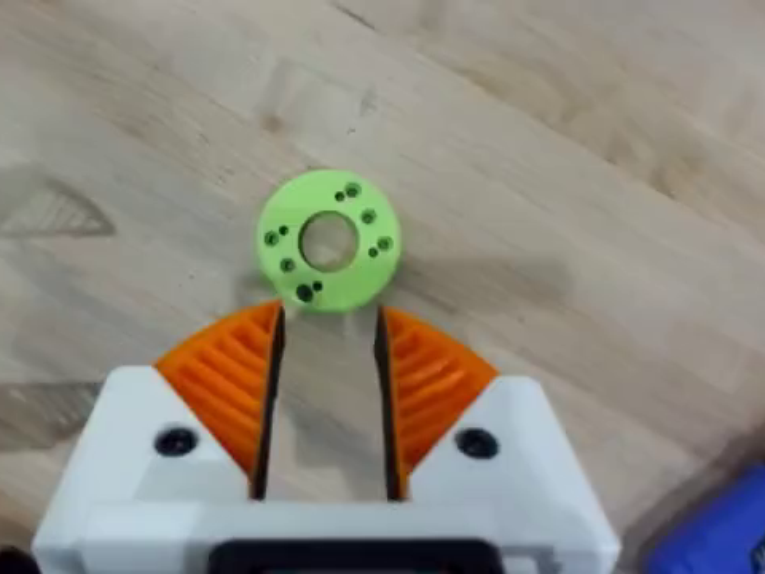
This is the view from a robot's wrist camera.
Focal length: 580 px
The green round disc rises 0.022 meters from the table.
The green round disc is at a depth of 0.369 meters.
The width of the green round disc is 0.089 meters.
